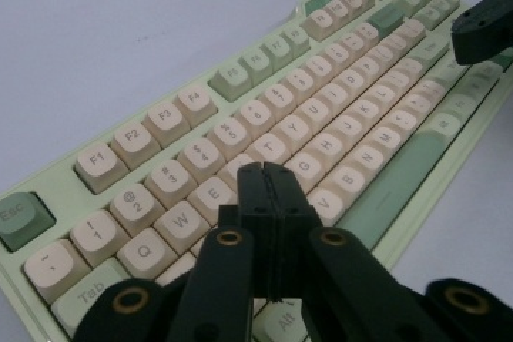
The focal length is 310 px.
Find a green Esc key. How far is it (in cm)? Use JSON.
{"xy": [20, 218], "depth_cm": 11.8}
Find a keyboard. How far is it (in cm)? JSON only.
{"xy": [345, 101], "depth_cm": 17.7}
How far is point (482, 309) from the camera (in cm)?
5.2
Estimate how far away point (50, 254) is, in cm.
11.4
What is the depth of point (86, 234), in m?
0.119
